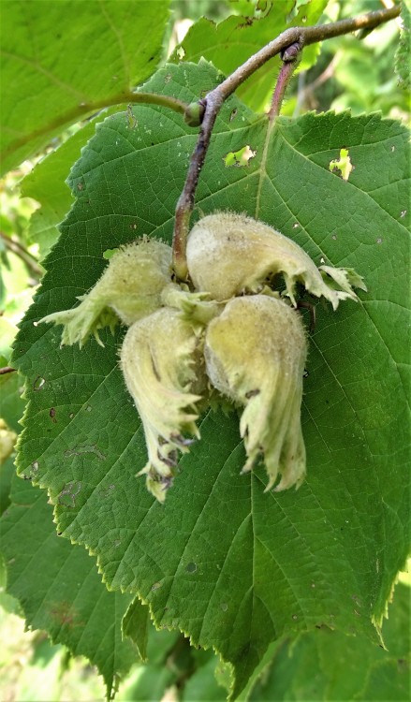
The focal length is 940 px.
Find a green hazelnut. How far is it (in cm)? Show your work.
Location: (262, 379)
Edge pixels: (245, 297), (285, 488)
Apparent size = √((285 - 245)² + (488 - 297)²) = 195 px
Physical size ≈ 3.5 cm
Depth = focal length × physical size / apparent size = 940 × 3.5 / 195 = 16.9 cm
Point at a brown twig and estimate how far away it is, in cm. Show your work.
Location: (229, 90)
Edge pixels: (173, 264), (396, 6)
Apparent size = √((396 - 173)² + (264 - 6)²) = 341 px
Physical size ≈ 6.8 cm
Depth = focal length × physical size / apparent size = 940 × 6.8 / 341 = 18.7 cm
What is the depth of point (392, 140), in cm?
20.6
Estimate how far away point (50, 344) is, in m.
0.207
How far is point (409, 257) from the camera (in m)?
0.200
